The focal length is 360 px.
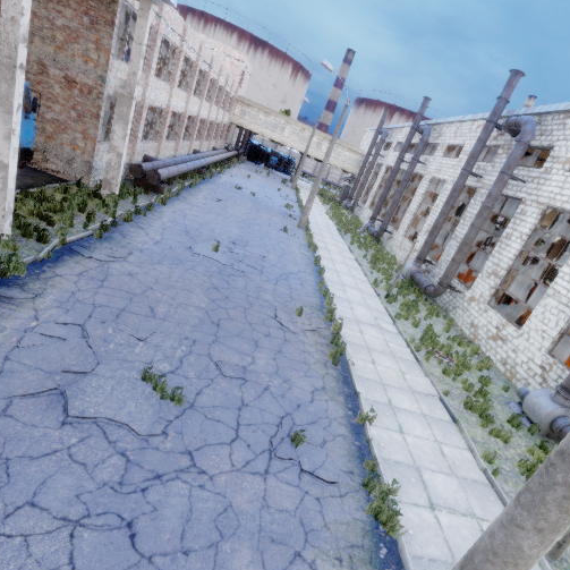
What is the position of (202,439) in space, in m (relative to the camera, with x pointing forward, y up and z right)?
(6.51, -2.76, -1.44)

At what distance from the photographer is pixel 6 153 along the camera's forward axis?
9565 millimetres

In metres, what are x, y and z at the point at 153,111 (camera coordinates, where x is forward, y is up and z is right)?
(49.37, 22.36, -16.73)

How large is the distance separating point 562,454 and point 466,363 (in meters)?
11.5

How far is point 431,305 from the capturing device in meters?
19.1

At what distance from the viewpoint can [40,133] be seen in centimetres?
1662

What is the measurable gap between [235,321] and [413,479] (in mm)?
6200

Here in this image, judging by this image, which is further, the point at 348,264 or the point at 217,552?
the point at 348,264

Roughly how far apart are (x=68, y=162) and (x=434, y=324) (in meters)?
18.4

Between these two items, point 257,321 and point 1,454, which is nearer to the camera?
point 1,454

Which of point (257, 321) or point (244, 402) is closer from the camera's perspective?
point (244, 402)

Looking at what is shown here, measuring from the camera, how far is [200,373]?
8128 millimetres

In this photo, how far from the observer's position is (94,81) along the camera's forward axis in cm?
1588

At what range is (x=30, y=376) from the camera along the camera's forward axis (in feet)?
21.5

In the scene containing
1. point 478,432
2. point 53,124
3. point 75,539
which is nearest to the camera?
point 75,539

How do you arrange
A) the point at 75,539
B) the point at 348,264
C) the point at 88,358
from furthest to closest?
the point at 348,264 → the point at 88,358 → the point at 75,539

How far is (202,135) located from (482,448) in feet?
120

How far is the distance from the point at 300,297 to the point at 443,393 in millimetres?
6221

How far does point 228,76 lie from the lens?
39.3m

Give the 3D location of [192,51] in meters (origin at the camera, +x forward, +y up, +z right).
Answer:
(25.53, 15.63, -6.09)

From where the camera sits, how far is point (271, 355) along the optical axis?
9768 mm

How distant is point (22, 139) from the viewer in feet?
45.2

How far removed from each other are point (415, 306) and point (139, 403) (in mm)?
14884
